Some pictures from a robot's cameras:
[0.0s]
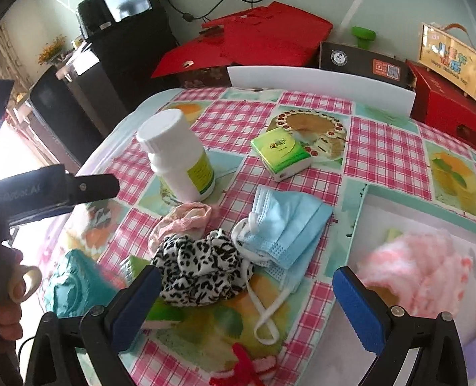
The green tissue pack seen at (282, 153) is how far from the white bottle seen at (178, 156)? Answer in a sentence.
A straight line from the white bottle seen at (178, 156) to the green tissue pack seen at (282, 153) would be 11 cm long.
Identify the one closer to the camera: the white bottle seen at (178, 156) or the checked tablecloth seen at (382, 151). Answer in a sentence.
In this photo, of the white bottle seen at (178, 156) and the checked tablecloth seen at (382, 151), the one closer to the camera is the white bottle.
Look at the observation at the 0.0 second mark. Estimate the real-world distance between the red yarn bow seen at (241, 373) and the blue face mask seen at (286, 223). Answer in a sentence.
Taking depth into account, the red yarn bow seen at (241, 373) and the blue face mask seen at (286, 223) are 13 cm apart.
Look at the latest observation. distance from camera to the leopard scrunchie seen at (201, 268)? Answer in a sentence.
In camera coordinates, the leopard scrunchie seen at (201, 268) has a depth of 14 cm.
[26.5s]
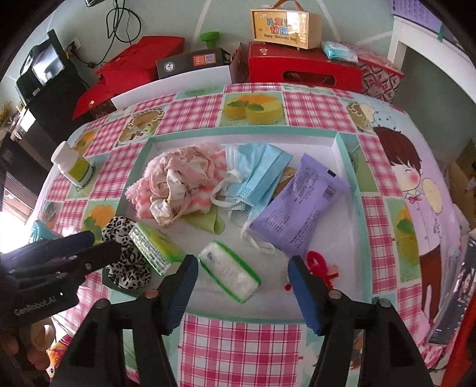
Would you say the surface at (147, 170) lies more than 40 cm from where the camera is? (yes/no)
no
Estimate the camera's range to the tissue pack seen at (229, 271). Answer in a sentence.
The tissue pack seen at (229, 271) sits 12 cm from the camera.
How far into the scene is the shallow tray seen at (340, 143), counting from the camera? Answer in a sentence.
The z-distance from the camera to the shallow tray seen at (340, 143) is 21 cm.
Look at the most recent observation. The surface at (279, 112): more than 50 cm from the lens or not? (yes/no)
no
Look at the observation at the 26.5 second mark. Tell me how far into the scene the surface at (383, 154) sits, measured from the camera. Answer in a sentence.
By my estimate, the surface at (383, 154) is 22 cm from the camera.
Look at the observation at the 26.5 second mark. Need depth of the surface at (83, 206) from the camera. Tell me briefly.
The scene depth at the surface at (83, 206) is 25 cm.
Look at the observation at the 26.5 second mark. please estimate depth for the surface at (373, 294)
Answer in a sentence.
The distance from the camera to the surface at (373, 294) is 14 cm.
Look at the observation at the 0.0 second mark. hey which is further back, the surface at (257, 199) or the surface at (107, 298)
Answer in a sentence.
Depth comparison of the surface at (257, 199) and the surface at (107, 298): the farther is the surface at (257, 199).
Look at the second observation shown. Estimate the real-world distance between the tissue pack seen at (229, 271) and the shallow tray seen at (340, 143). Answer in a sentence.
The segment joining the tissue pack seen at (229, 271) and the shallow tray seen at (340, 143) has a length of 21 cm.
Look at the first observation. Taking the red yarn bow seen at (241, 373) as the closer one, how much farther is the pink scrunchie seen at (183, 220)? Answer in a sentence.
Behind the red yarn bow seen at (241, 373), at a greater camera distance, sits the pink scrunchie seen at (183, 220), by 8 cm.
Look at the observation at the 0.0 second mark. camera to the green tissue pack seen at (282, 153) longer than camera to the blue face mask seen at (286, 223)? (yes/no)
yes
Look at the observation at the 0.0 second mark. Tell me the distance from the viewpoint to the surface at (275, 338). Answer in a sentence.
Seen from the camera, the surface at (275, 338) lies at a depth of 13 cm.
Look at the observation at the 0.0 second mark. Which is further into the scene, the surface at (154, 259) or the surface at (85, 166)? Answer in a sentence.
Given the surface at (154, 259) and the surface at (85, 166), the farther one from the lens is the surface at (85, 166).
